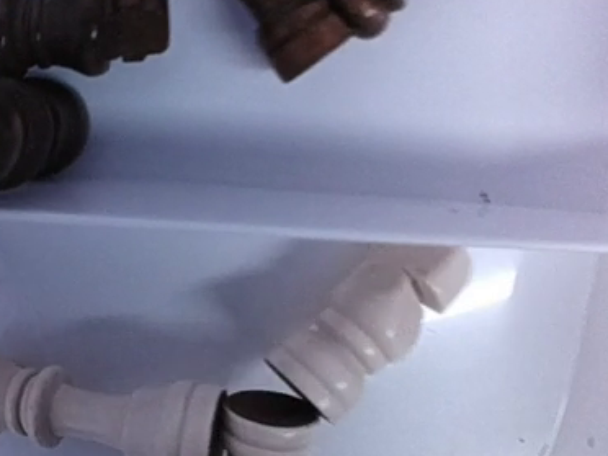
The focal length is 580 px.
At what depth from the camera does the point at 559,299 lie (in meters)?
0.114

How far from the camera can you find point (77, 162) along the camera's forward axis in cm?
9.2

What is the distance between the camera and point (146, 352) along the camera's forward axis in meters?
0.101

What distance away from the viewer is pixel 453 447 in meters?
0.117

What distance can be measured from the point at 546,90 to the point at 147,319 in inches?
3.42

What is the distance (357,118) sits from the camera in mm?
99

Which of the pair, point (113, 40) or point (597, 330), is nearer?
point (113, 40)

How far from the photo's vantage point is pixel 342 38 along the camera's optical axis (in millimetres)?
85

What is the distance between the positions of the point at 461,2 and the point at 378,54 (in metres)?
0.020

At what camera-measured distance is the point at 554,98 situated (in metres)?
0.105

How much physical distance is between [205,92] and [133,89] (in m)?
0.012

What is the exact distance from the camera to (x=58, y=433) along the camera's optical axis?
0.085 m

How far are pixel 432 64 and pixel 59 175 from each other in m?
0.068

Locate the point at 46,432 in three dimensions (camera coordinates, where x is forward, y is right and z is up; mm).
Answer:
(83, -41, -34)

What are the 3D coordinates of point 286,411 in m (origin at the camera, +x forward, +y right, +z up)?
(0.085, -0.002, -0.028)

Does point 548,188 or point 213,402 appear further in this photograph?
point 548,188

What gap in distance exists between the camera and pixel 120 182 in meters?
0.093

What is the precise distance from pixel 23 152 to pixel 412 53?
0.219 ft

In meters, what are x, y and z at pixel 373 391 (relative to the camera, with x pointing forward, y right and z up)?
(0.110, 0.014, -0.032)

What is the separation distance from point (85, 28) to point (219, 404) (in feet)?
0.193
